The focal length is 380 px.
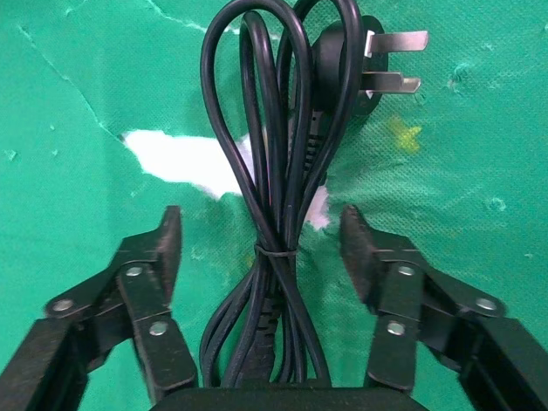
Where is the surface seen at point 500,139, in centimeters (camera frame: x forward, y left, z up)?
(16.5, -9.3, 2.7)

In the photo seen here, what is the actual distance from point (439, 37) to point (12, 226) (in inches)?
9.92

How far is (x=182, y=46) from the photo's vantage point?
184 millimetres

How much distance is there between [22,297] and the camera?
229mm

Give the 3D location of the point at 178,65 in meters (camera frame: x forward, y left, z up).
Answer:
(0.186, 0.048, 0.070)

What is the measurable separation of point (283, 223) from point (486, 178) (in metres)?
0.088

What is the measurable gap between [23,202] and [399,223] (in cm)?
21.3

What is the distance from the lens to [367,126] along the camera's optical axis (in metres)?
0.174

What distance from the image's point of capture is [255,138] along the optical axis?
160 millimetres

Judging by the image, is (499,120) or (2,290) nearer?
(499,120)

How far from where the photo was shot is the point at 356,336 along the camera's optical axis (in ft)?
0.627

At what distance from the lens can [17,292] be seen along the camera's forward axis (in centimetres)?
22.9

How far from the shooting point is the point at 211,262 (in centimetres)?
19.9

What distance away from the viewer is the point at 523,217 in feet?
0.551

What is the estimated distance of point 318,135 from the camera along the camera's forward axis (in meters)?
0.154

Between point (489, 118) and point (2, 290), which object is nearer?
point (489, 118)

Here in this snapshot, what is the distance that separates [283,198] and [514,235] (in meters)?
0.100

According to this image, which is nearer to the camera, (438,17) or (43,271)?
(438,17)

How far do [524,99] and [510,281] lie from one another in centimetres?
7.6

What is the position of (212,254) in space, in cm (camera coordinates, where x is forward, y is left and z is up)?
(19.8, 3.3, -2.6)

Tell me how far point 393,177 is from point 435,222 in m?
0.027
